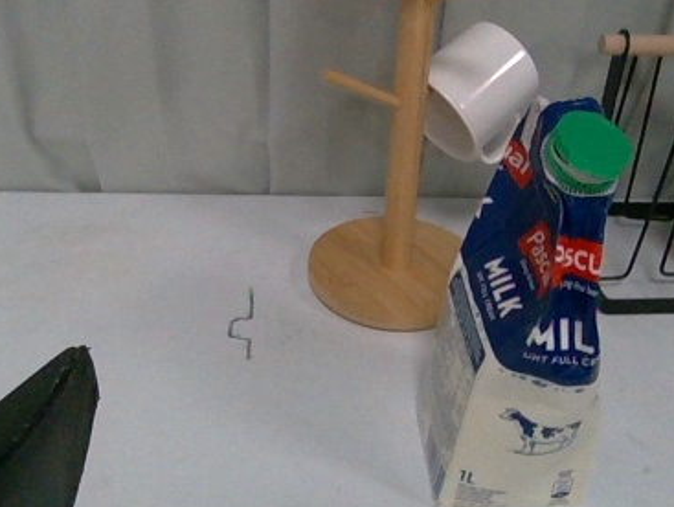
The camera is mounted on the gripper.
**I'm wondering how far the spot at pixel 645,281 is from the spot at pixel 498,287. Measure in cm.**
28.4cm

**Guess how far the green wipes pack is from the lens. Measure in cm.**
Green wipes pack not visible

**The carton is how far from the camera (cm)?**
29.1cm

